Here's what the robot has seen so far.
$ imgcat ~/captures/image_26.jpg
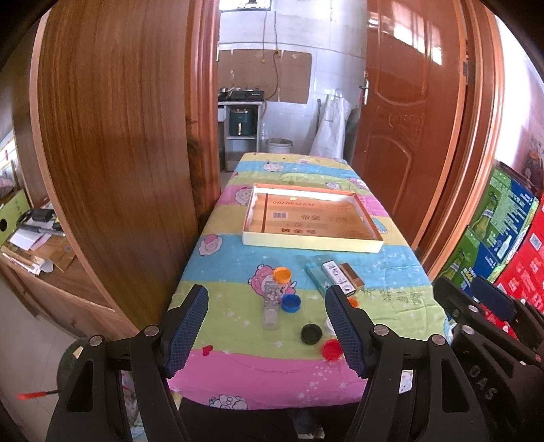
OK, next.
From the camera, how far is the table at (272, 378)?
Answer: About 22.1 centimetres
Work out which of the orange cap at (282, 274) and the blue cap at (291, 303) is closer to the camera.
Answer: The blue cap
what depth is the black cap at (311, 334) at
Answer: About 26.7 centimetres
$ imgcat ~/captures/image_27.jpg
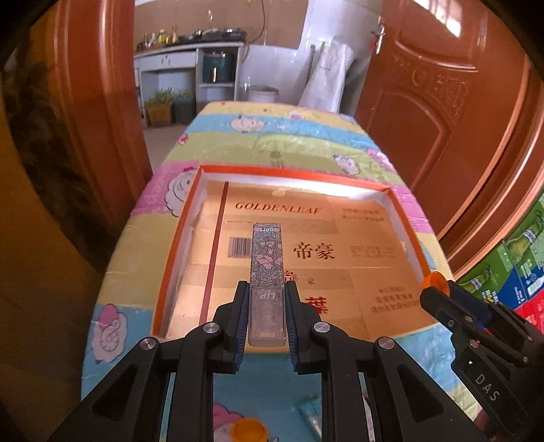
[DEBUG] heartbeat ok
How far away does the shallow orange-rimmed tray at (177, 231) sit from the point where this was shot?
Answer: About 20.0 centimetres
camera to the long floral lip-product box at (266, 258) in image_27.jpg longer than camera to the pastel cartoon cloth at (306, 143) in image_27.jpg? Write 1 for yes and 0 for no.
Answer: 0
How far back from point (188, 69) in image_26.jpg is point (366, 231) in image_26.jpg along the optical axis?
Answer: About 15.2 centimetres
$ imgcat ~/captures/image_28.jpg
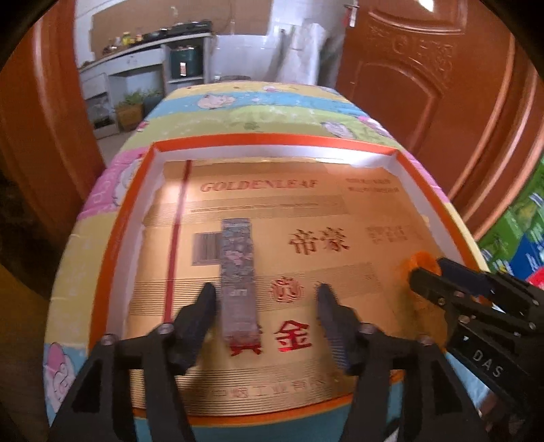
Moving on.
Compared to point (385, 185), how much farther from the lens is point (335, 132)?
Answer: About 8.2 centimetres
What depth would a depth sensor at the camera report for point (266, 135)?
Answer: About 20.1 centimetres
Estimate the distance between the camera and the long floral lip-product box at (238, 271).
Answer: About 11.3 centimetres
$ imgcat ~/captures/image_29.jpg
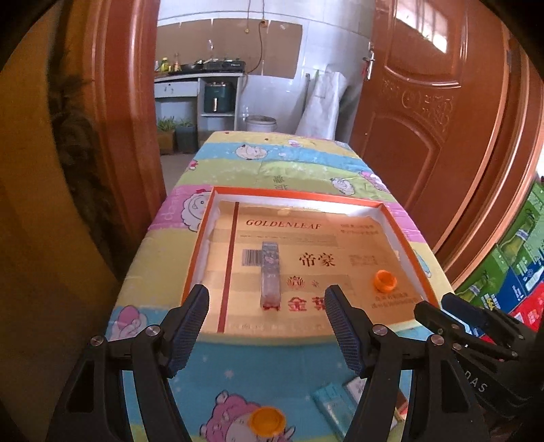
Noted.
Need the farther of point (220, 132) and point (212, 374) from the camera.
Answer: Point (220, 132)
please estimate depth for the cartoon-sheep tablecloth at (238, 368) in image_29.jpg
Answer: About 16.3 centimetres
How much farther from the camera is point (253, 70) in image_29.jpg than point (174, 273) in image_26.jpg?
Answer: 127.0 centimetres
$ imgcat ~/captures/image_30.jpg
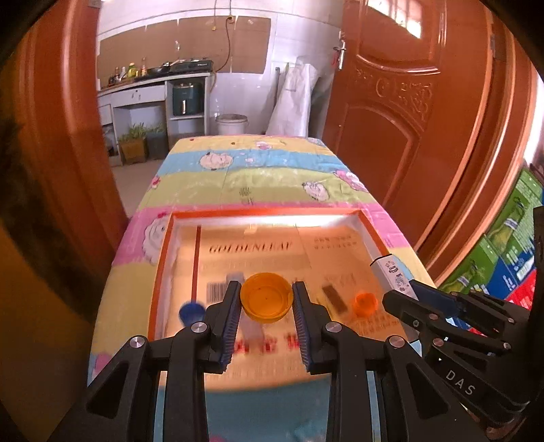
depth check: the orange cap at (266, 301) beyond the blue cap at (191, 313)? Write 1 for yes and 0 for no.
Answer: 0
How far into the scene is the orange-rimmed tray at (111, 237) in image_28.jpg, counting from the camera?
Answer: About 11.1 centimetres
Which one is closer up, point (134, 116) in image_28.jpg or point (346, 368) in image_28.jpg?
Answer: Point (346, 368) in image_28.jpg
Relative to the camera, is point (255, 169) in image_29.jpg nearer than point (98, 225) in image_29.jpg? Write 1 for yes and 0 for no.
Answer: 0
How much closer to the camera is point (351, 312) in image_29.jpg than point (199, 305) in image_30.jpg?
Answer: 11.5 centimetres
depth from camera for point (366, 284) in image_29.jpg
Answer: About 24.2 centimetres
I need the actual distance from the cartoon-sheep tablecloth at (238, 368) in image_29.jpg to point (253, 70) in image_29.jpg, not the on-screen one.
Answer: About 226.3 centimetres
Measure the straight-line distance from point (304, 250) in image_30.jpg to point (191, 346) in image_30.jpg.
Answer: About 24.2 centimetres
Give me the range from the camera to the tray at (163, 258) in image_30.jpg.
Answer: About 22.9 centimetres
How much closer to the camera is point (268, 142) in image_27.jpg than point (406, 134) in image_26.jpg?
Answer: 35.4 centimetres
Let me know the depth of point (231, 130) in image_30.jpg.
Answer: About 161.9 centimetres
